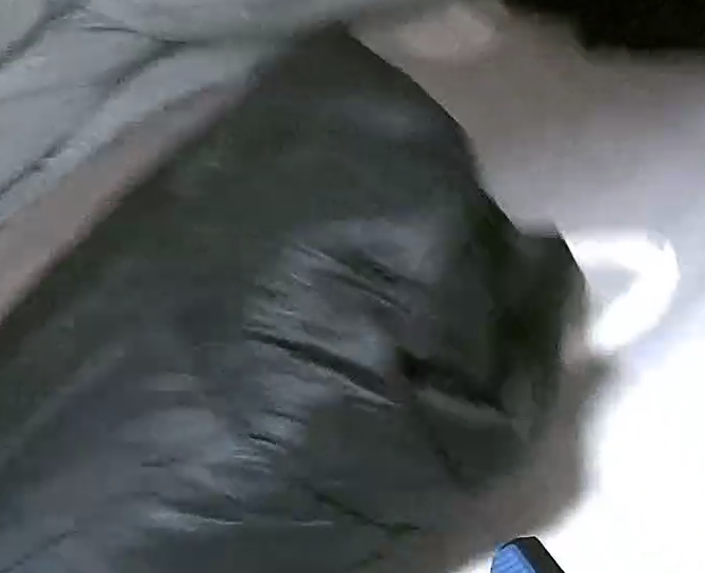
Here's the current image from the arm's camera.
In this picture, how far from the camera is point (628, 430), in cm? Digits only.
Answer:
17.4
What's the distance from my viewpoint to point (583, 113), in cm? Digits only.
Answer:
33.1
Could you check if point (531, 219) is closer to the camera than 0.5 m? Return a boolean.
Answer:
True
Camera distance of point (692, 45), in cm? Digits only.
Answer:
34.4
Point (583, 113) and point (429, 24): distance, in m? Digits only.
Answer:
0.264
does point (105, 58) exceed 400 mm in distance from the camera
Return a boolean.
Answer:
True
